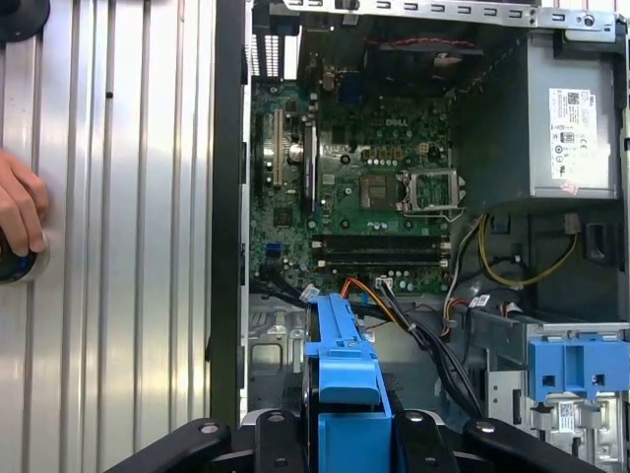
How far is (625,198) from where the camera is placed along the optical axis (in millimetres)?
323

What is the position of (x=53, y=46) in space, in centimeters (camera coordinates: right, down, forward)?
(-30.4, -22.9, 45.1)

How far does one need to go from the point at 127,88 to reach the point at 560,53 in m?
0.449

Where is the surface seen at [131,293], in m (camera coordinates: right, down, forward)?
(-0.209, 0.058, 0.445)

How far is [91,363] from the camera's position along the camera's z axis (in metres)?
0.438

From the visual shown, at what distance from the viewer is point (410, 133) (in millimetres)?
456

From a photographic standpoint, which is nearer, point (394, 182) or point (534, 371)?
point (534, 371)

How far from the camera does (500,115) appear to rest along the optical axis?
0.369 meters

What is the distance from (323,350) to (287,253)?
0.999 ft

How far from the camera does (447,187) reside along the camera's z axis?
0.463 meters

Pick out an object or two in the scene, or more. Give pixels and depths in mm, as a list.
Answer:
- motherboard (374,196): 455 mm

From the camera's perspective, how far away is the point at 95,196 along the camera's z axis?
0.447 meters

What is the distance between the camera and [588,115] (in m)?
0.331

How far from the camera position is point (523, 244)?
1.578ft

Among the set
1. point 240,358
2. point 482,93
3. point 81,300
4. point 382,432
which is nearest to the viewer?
point 382,432

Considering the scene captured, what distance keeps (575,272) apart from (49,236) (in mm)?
571

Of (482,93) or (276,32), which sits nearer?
(276,32)

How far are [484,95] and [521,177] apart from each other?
11.3 cm
